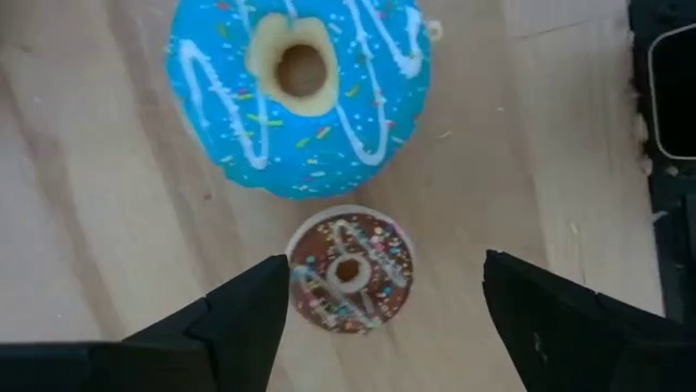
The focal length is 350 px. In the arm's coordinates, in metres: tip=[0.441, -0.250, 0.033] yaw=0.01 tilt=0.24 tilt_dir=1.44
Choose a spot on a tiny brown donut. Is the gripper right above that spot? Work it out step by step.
Tiny brown donut: pixel (350, 270)
Spot straight below the gripper: (376, 244)
Error right in the picture ≈ -0.009 m
Error up in the picture ≈ -0.011 m
Picture right, in the arm's axes = (cos(yaw), sin(yaw)) = (cos(0.01), sin(0.01)) = (1.000, 0.010)
Picture up, in the arm's axes = (-sin(yaw), cos(yaw)) = (-0.010, 1.000)
Move = error right · picture right + error up · picture up = -0.009 · (1.000, 0.010) + (-0.011) · (-0.010, 1.000) = (-0.009, -0.011) m
Target = tip + move = (0.441, -0.250) + (-0.009, -0.011) = (0.432, -0.261) m
Length of the move = √((-0.009)² + (-0.011)²) = 0.014 m
Lined up (within 0.02 m)? 0.014 < 0.02, so yes
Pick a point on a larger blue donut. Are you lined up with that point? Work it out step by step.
Larger blue donut: pixel (299, 92)
Spot straight below the gripper: (376, 244)
Error right in the picture ≈ -0.026 m
Error up in the picture ≈ 0.053 m
Picture right, in the arm's axes = (cos(yaw), sin(yaw)) = (cos(0.01), sin(0.01)) = (1.000, 0.010)
Picture up, in the arm's axes = (-sin(yaw), cos(yaw)) = (-0.010, 1.000)
Move = error right · picture right + error up · picture up = -0.026 · (1.000, 0.010) + 0.053 · (-0.010, 1.000) = (-0.027, 0.053) m
Target = tip + move = (0.441, -0.250) + (-0.027, 0.053) = (0.414, -0.197) m
Length of the move = √((-0.027)² + 0.053²) = 0.059 m
Lined up (within 0.02 m)? 0.059 ≥ 0.02, so no
